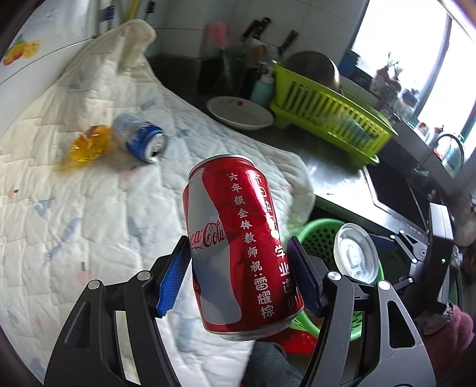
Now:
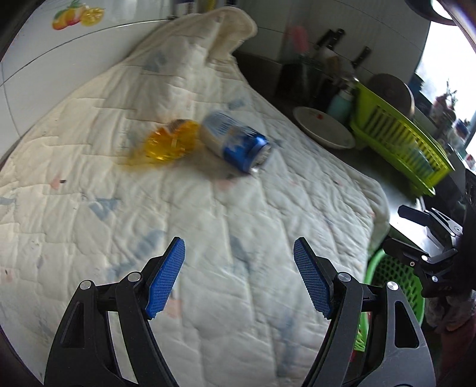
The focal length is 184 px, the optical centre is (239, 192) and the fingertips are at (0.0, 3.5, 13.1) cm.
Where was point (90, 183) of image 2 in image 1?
[34, 190]
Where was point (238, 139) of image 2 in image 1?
[134, 134]
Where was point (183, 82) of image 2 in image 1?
[97, 93]
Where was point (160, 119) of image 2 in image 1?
[81, 128]
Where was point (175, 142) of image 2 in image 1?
[90, 145]
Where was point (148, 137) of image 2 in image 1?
[72, 145]
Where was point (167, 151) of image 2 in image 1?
[87, 154]
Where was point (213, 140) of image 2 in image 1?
[119, 139]
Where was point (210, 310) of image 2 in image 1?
[110, 279]
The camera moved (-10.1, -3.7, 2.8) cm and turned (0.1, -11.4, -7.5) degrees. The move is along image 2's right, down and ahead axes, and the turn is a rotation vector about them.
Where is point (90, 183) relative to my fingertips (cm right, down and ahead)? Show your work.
Match in image 1: (34, 190)
Lens distortion: too large to triangulate
Estimated depth ~ 21.1 cm
Right of the camera ~ -22.6 cm
Down from the camera ~ -1.3 cm
From the fingertips = (right, down, depth) - fingertips = (-22.6, -1.3, 21.1) - (0.0, 3.5, 13.1) = (-22.6, -4.8, 8.0) cm
Between the fingers? no
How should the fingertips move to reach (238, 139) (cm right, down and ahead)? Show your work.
Match in image 1: (134, 134)
Lens distortion: too large to triangulate
Estimated depth ~ 24.9 cm
Right of the camera = (x - centre x) * depth / focal length = (238 - 239) * 24.9 / 184 = -0.1 cm
Down from the camera = (y - centre y) * depth / focal length = (139 - 192) * 24.9 / 184 = -7.2 cm
From the fingertips = (right, down, depth) - fingertips = (-0.1, -7.2, 24.9) - (0.0, 3.5, 13.1) = (-0.1, -10.7, 11.8) cm
Between the fingers? no
